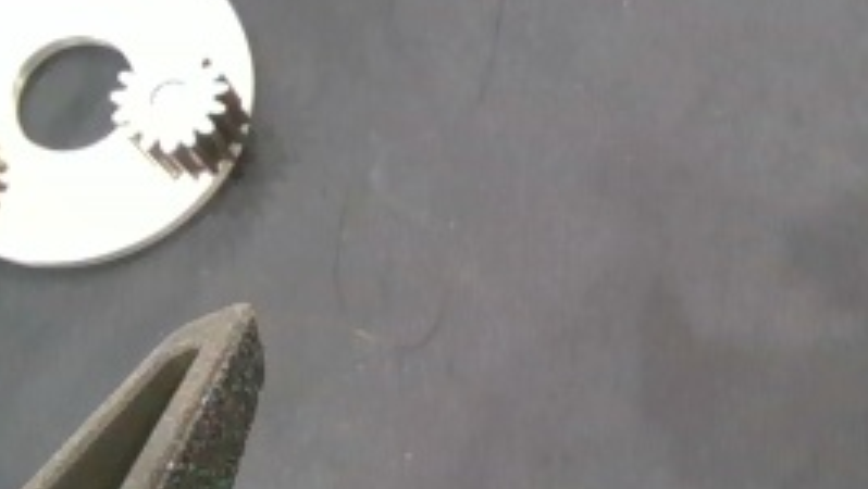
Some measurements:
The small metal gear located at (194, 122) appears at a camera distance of 376 millimeters.
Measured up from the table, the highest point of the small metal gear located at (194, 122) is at 36 millimeters.
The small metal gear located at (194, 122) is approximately 43 millimeters in width.
